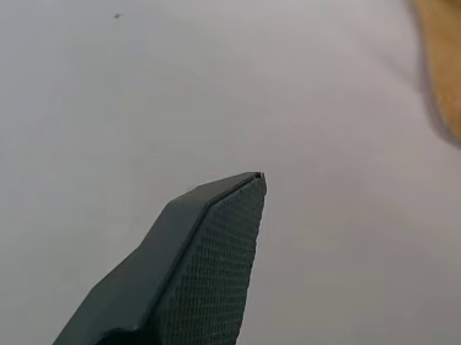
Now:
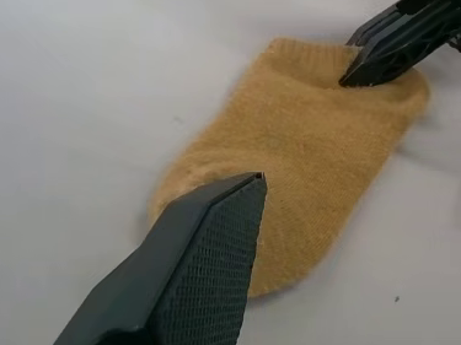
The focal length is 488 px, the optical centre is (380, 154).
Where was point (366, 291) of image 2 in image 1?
out of view
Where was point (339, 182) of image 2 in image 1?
out of view
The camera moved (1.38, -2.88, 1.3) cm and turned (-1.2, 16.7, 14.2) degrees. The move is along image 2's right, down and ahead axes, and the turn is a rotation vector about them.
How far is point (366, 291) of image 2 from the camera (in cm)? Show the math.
In image 1: out of view, so can't triangulate
Depth by eye ≈ 17.9 cm
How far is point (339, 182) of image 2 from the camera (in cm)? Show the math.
In image 1: out of view, so can't triangulate
Depth by eye ≈ 20.7 cm
